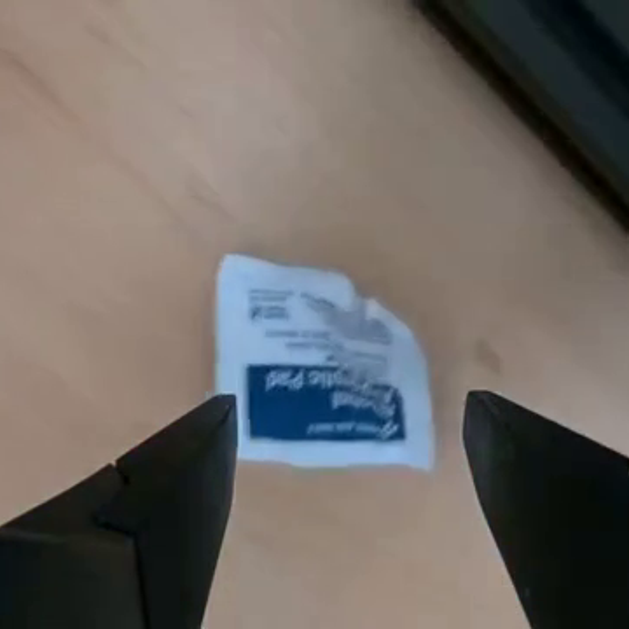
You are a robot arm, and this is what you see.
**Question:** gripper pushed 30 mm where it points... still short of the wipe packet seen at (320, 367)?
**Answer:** No.

